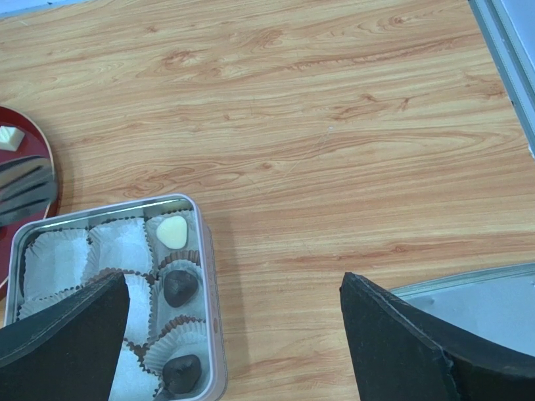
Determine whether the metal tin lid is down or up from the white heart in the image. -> Down
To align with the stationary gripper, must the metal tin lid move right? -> No
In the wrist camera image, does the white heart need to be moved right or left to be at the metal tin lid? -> Right
